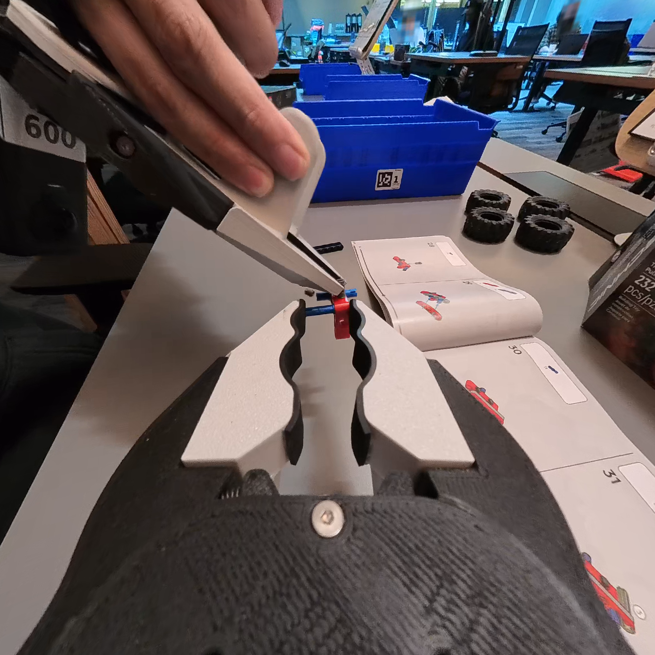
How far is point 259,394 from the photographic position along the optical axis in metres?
0.079

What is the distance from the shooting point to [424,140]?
38.8 cm

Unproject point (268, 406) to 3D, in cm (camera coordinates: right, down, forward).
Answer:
(-1.6, 2.2, 7.6)

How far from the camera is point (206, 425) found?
0.230 feet

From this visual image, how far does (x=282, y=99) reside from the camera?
91.4 centimetres

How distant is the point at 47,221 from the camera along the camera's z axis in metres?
0.140

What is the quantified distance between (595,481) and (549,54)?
5997 millimetres

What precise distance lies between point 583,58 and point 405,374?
509.2 cm

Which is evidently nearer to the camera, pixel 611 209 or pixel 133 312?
pixel 133 312

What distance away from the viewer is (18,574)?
13.4 cm

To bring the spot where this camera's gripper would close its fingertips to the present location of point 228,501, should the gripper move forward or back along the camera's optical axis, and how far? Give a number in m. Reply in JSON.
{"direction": "back", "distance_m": 0.101}

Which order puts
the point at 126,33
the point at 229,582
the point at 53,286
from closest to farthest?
the point at 229,582 → the point at 126,33 → the point at 53,286

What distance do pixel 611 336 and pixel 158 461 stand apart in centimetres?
32.0

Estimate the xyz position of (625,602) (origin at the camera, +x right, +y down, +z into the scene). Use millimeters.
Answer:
(137, 126, 126)

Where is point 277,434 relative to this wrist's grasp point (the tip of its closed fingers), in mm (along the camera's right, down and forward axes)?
(-12, 41, -84)

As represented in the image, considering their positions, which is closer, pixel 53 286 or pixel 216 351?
pixel 216 351

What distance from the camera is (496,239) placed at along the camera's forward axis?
0.348 meters

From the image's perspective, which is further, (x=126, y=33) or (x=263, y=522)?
(x=126, y=33)

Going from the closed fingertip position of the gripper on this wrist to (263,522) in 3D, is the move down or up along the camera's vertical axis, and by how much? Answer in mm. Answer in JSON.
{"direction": "down", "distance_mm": 49}

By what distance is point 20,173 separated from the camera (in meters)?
0.124

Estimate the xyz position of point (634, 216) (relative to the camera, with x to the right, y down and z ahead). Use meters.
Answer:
(0.449, -0.163, 0.402)

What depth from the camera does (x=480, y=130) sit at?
0.386 metres

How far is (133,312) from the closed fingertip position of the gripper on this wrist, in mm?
216

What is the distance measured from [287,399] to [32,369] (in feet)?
0.772

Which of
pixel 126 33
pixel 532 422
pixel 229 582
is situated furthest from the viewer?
pixel 532 422

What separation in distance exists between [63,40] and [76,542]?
22.1cm

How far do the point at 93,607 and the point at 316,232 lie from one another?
376 millimetres
